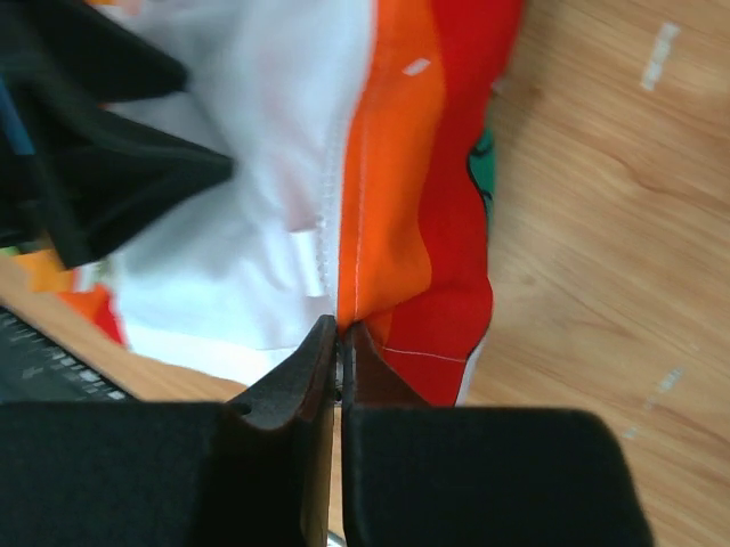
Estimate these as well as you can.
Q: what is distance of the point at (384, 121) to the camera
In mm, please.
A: Approximately 149 millimetres.
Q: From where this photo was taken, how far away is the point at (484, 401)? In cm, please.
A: Depth: 22.6 centimetres.
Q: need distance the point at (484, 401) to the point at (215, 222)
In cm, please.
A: It comes to 15.9 centimetres.
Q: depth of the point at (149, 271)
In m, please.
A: The point at (149, 271) sits about 0.210 metres away.
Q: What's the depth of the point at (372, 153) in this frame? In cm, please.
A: Its depth is about 14.7 centimetres.
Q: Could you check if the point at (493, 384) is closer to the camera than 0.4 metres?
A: Yes
